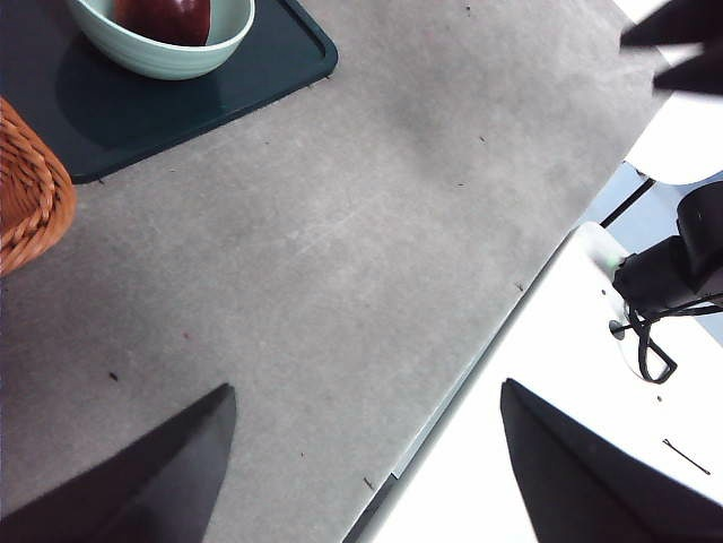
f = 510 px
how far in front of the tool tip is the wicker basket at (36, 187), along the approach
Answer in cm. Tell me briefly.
Something like 13.4 cm.
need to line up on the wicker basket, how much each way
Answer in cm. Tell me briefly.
Just 15.7 cm to the left and 2.4 cm up.
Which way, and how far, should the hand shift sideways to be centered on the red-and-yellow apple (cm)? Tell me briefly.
13.1 cm to the left, more or less.
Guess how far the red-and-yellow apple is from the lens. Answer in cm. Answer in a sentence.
It's roughly 33.5 cm from the lens.
